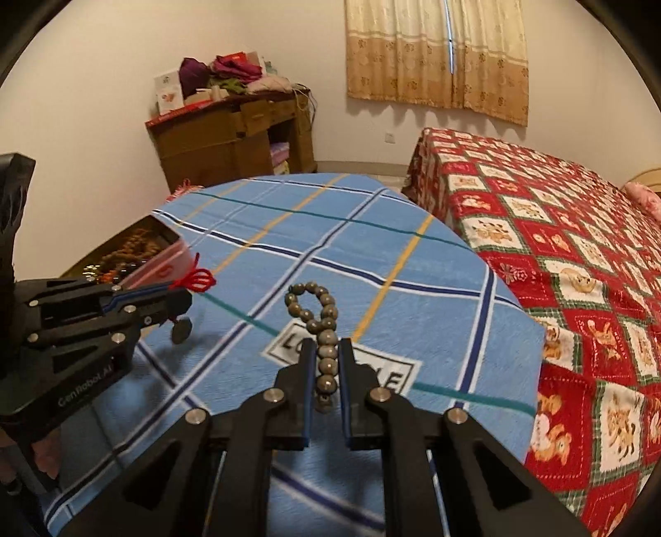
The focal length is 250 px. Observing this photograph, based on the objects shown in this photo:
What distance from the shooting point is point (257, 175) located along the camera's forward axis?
1267mm

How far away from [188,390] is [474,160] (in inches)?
29.19

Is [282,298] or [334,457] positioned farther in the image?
[282,298]

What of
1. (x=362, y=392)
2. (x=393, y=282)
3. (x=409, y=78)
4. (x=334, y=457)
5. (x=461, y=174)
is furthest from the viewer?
(x=409, y=78)

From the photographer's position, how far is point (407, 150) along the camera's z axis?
6.062 ft

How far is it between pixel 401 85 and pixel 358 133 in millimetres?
582

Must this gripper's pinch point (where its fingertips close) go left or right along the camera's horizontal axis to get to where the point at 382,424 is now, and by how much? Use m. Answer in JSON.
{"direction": "right", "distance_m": 0.017}

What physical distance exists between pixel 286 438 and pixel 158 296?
4.52 inches

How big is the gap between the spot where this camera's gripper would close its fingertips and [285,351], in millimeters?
47

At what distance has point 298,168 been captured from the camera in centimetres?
187.2

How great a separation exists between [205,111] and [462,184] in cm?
114.8

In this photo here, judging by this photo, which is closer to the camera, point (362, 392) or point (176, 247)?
point (362, 392)

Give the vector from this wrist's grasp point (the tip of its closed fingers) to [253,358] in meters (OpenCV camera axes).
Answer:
(-0.049, 0.016, 0.036)

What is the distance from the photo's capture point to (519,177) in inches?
16.87

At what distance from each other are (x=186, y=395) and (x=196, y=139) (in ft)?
4.294

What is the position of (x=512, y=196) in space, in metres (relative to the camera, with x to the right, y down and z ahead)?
(0.339, -0.152, 0.341)

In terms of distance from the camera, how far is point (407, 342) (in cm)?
15.4

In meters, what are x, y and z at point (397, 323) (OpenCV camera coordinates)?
(0.051, 0.028, 0.167)

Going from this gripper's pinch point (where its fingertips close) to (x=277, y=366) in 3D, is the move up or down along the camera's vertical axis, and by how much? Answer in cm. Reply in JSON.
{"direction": "down", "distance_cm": 1.9}

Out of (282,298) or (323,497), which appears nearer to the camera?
(323,497)

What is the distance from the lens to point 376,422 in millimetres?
67

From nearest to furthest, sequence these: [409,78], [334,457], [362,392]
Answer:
[362,392]
[334,457]
[409,78]

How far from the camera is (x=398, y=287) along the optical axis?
0.629 ft

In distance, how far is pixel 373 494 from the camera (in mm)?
88

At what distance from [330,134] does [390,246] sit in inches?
82.88

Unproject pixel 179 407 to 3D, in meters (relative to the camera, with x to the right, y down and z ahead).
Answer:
(-0.097, 0.085, 0.136)

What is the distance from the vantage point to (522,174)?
1.548 ft
